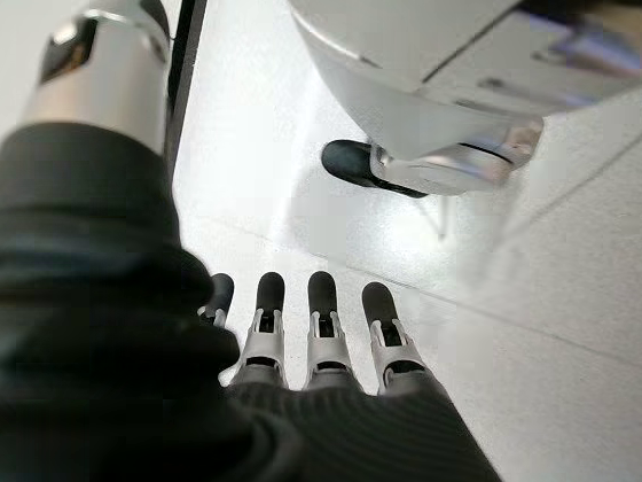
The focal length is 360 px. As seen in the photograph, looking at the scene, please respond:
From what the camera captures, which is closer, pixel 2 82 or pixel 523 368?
pixel 2 82

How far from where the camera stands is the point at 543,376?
2.112 ft

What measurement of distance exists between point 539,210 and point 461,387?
0.315 m

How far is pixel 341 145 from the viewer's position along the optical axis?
61.3 cm

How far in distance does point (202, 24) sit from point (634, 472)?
1.038 meters

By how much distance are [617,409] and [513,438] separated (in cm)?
15.6

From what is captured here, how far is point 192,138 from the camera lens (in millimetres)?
692

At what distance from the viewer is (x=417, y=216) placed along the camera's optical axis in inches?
25.26

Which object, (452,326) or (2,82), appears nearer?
(2,82)

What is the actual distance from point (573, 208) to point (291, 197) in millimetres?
441

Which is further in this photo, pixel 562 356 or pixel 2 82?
pixel 562 356

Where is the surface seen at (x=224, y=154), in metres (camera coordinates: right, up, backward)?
(-0.191, 0.171, -0.685)

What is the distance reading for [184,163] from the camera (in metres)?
0.702

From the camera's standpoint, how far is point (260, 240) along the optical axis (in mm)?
695

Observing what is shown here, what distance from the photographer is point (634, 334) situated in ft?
2.019

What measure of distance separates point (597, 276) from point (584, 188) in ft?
0.437

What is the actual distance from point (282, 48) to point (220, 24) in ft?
0.440

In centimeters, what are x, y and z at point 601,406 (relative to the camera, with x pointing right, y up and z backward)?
(42.3, -24.9, -63.7)

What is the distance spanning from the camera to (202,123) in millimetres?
684

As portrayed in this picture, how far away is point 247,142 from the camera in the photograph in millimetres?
675

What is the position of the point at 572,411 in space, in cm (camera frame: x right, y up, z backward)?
(38.6, -26.1, -64.4)
